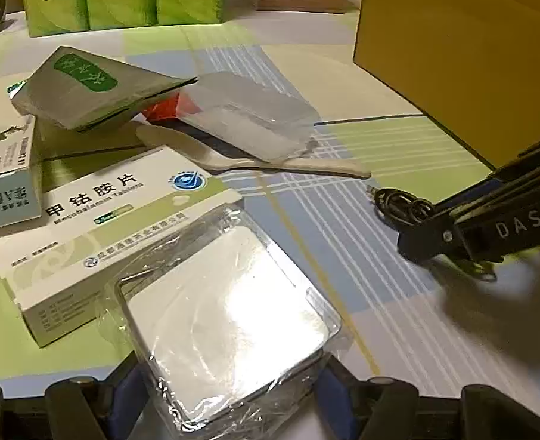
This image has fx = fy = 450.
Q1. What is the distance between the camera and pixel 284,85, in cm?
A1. Approx. 39 cm.

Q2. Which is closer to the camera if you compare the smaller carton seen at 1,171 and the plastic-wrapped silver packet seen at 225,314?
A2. The plastic-wrapped silver packet.

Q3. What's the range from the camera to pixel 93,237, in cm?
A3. Approx. 19 cm.

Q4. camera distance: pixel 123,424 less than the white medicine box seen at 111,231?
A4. Yes.

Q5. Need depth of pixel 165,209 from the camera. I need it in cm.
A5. Approx. 21 cm.

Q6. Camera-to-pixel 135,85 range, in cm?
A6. Approx. 25 cm.

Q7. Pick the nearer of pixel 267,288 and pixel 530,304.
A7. Pixel 267,288.

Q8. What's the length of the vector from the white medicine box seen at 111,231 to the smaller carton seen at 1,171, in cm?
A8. Approx. 6 cm.

